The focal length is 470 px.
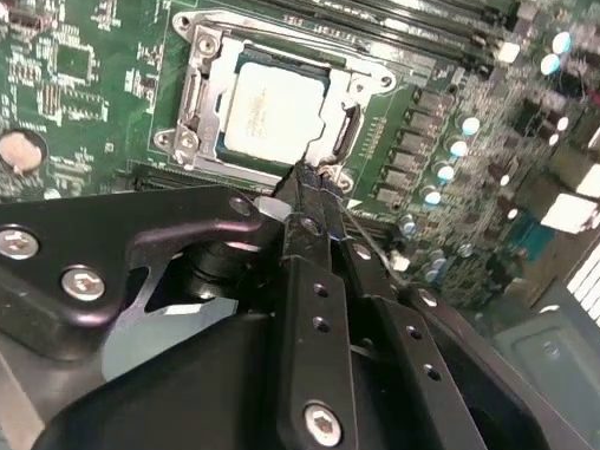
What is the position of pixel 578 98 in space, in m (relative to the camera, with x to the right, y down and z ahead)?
(0.122, -0.056, 0.211)

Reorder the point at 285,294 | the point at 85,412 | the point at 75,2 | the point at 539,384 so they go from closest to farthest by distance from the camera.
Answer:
the point at 85,412 → the point at 285,294 → the point at 75,2 → the point at 539,384

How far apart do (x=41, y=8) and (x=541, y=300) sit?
27.9 cm

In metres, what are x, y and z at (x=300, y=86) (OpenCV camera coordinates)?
(0.000, -0.061, 0.208)

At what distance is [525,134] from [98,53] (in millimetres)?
201

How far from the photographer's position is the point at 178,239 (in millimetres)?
93

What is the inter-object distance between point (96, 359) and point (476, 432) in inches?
2.36

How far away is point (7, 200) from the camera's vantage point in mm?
238

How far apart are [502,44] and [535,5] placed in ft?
0.08

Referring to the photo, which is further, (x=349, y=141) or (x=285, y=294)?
(x=349, y=141)

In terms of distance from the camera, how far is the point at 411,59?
212mm

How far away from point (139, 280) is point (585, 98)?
0.23 metres

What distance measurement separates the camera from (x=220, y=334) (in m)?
0.08

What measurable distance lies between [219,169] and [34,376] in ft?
0.59

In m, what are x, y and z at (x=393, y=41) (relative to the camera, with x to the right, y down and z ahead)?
(0.041, -0.080, 0.207)

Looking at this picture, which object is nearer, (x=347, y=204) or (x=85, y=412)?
(x=85, y=412)

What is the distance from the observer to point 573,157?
0.23 meters

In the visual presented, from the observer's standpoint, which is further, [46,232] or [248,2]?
[248,2]

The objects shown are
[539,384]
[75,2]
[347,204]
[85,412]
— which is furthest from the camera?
[347,204]

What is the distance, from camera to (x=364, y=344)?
0.322 ft

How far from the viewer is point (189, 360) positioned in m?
0.07

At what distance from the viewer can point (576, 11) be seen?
0.676 feet

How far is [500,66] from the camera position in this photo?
20.2 cm
